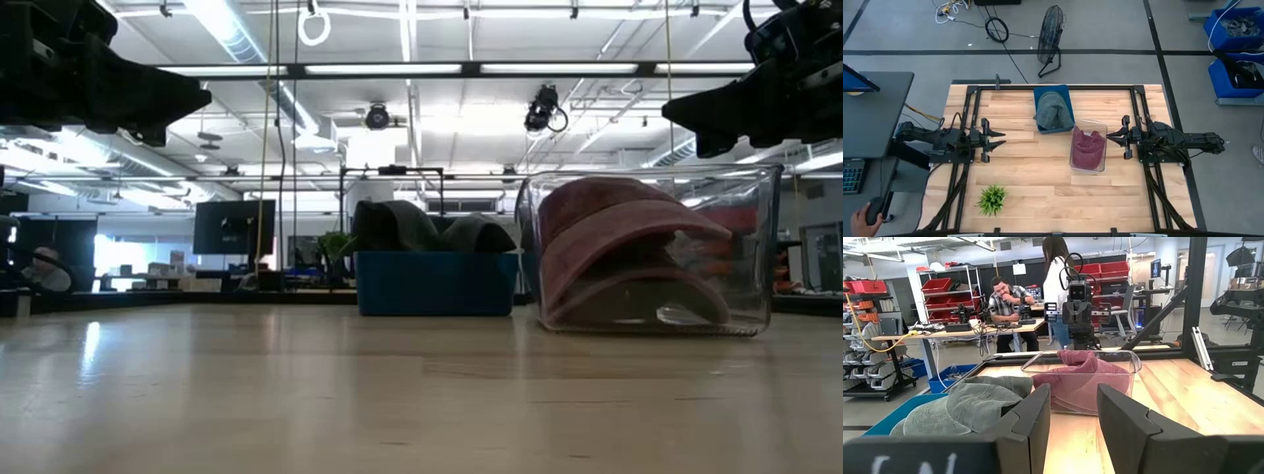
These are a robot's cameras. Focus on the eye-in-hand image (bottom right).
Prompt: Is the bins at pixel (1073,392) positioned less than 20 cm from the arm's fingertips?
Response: no

